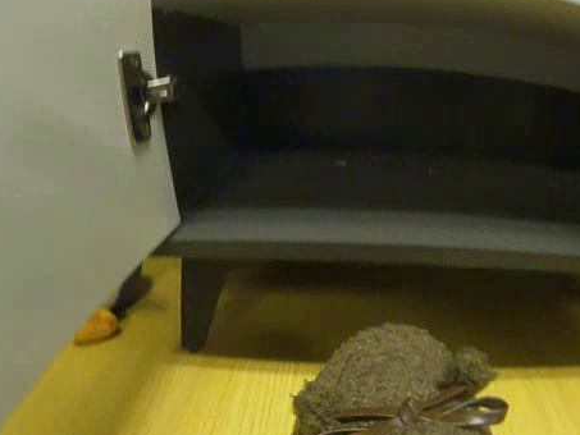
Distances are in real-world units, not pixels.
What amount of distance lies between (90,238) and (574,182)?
0.428 m

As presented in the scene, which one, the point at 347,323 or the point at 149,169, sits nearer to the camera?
the point at 149,169

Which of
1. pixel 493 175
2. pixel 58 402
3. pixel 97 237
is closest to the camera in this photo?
pixel 97 237

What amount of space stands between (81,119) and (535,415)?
0.333 metres

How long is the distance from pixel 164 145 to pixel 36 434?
25.4 centimetres

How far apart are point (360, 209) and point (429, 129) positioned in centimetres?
23.3

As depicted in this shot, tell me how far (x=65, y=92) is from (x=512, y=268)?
0.250 metres

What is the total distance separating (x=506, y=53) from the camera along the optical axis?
394 mm

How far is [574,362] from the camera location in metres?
0.252

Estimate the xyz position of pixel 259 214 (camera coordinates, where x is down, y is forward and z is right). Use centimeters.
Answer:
(-0.3, 27.4, -2.1)

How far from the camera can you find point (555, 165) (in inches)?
16.39

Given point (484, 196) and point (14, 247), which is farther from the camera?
point (484, 196)

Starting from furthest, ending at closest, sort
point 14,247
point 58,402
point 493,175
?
point 493,175
point 58,402
point 14,247

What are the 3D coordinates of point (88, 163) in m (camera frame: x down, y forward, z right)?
(-0.033, 0.173, -0.092)

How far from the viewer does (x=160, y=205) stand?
239 millimetres

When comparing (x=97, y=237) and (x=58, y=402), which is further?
(x=58, y=402)

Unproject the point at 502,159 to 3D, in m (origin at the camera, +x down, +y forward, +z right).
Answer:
(-0.088, 0.424, 0.239)

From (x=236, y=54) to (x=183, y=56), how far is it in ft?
0.567

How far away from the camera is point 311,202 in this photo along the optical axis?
0.954ft

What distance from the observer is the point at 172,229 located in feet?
0.822

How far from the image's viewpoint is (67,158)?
0.158 metres

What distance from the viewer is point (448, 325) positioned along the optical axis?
0.315 meters

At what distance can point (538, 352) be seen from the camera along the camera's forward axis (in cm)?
27.0
